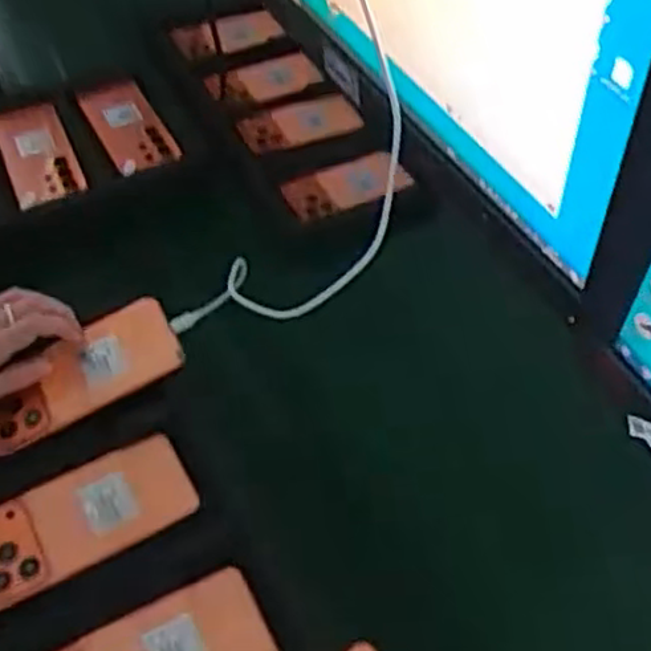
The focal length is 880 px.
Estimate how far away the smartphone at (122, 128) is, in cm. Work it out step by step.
Edge pixels: (103, 86), (154, 167)
Physical span parallel to the image plane ≈ 11.8 cm
Span in the image = √((154 − 103)² + (167 − 86)²) = 96 px
Depth = focal length × physical span ÷ span in the image = 880 × 11.8 ÷ 96 = 108.2 cm
